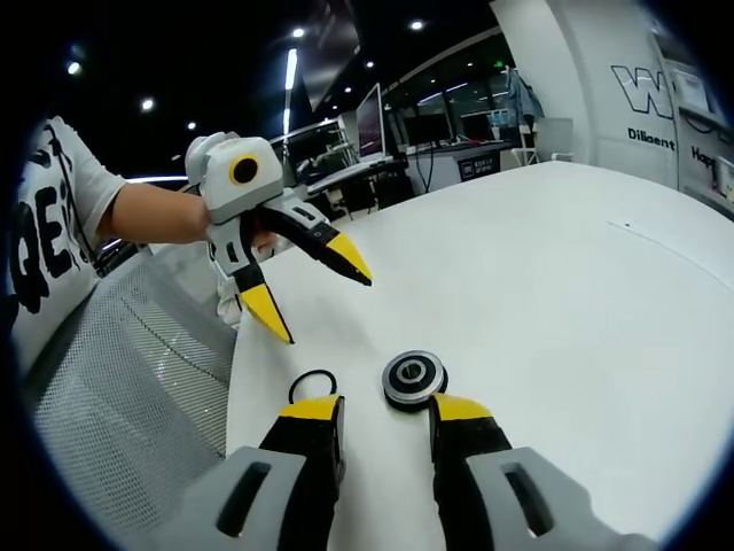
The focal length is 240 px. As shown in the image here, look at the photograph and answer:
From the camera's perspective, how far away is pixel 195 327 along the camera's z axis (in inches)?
9.38

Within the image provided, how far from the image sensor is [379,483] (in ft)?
0.342

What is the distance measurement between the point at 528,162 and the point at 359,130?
1.748 meters

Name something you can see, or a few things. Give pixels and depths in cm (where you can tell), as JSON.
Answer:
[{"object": "loose ring", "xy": [312, 385]}, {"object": "wheel", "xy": [413, 380], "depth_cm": 14.3}]

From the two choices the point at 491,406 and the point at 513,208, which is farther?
the point at 513,208

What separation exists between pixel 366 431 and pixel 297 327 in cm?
15.8

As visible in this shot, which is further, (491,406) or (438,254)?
(438,254)

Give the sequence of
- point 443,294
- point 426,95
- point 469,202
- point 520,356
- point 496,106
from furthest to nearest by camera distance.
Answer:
point 426,95 → point 496,106 → point 469,202 → point 443,294 → point 520,356

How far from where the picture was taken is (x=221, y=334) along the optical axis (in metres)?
0.281

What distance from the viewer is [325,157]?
3.322m

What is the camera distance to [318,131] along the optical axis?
3.739 metres

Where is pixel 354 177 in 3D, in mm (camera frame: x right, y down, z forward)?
(-66, -309, 671)

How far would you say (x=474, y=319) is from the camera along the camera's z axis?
0.650 feet

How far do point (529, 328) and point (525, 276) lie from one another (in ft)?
0.261

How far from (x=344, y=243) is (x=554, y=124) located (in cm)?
234.8

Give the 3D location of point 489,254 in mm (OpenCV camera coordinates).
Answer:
(140, -34, 280)

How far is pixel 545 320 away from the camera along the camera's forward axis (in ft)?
0.546

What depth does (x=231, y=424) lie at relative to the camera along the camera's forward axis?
0.530ft
